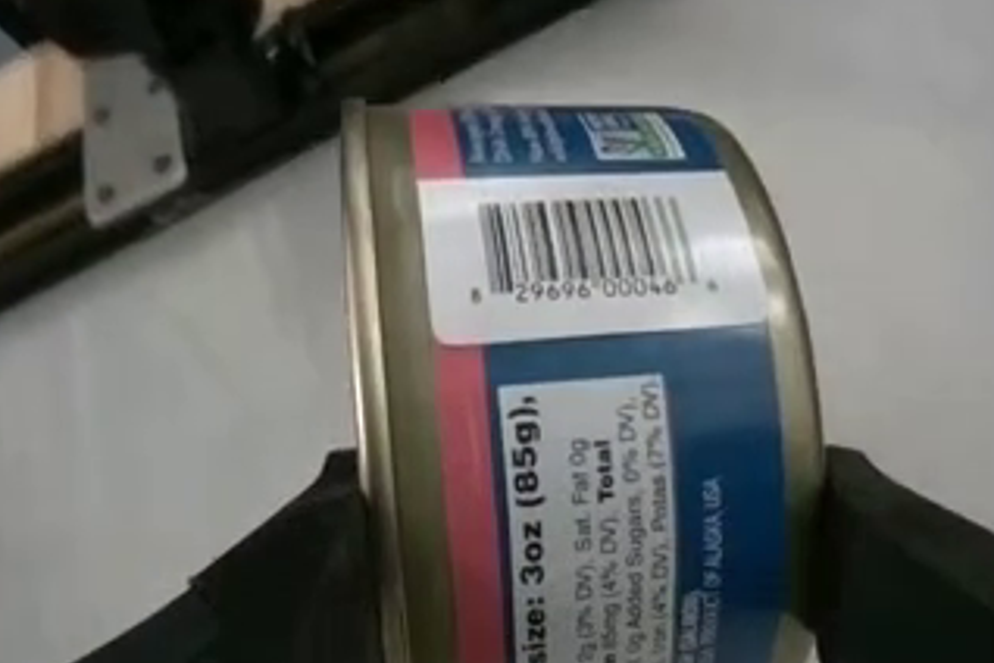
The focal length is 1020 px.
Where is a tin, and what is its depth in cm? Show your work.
Position in the image: (586, 383)
Edge pixels: (359, 454), (816, 408)
Size in the image = sqrt((816 - 359)^2 + (454 - 408)^2) = 459 px
Actual size ≈ 4.2 cm
Distance = focal length * actual size / size in the image = 1020 * 4.2 / 459 = 9.3 cm
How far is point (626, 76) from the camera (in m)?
0.390
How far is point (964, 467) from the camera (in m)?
0.271
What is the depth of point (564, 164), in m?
0.099
